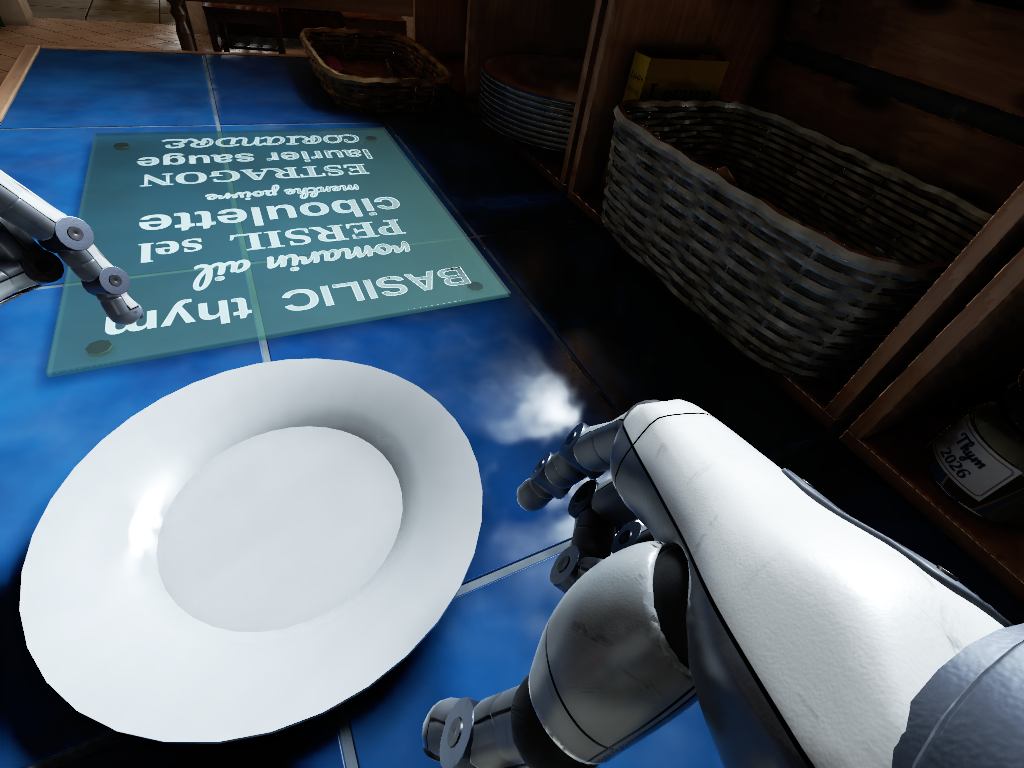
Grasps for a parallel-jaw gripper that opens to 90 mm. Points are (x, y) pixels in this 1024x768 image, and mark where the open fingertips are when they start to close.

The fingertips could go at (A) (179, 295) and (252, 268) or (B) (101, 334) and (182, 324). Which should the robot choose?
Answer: A

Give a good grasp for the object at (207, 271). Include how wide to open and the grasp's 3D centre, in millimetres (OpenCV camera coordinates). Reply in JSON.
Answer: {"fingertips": [[178, 288], [255, 274]], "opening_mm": 57, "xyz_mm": [-242, -85, 401]}

